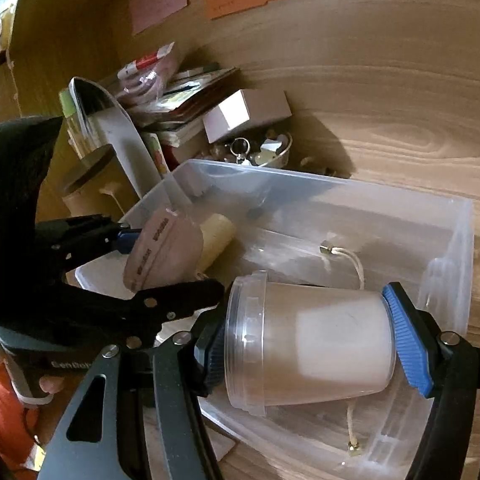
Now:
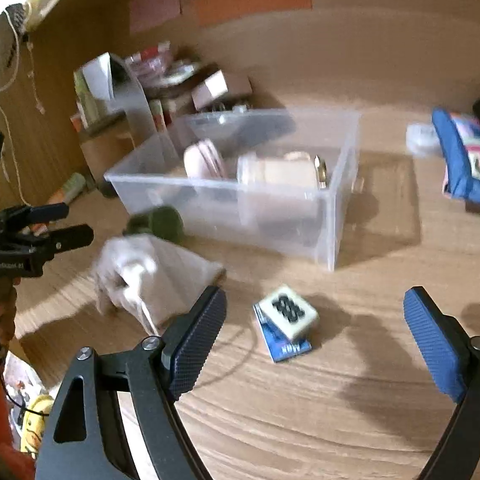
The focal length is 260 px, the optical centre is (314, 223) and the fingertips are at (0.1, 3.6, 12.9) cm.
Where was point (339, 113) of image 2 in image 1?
[438, 199]
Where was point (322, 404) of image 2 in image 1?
out of view
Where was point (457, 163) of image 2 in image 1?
out of view
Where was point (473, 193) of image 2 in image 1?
out of view
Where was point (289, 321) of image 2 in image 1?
out of view
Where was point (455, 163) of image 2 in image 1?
out of view
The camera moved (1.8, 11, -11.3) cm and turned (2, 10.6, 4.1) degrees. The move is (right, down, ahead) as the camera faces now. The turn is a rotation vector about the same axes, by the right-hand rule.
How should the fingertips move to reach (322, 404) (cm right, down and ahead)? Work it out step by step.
Match in image 1: out of view, so can't triangulate
Depth: about 13.2 cm
Right of the camera: about 0.5 cm
Down from the camera: about 11.2 cm
From the fingertips = (right, down, depth) - fingertips = (0.5, 11.2, 13.2) - (0.1, 3.6, 12.9) = (0.4, 7.6, 0.3) cm
Between the fingers? no
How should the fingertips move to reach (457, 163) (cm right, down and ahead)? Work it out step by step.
Match in image 1: out of view, so can't triangulate
Depth: about 22.8 cm
Right of the camera: about 14.4 cm
Down from the camera: about -6.0 cm
From the fingertips = (right, down, depth) - fingertips = (14.4, -6.0, 22.8) - (0.1, 3.6, 12.9) = (14.3, -9.6, 9.9) cm
Between the fingers? no
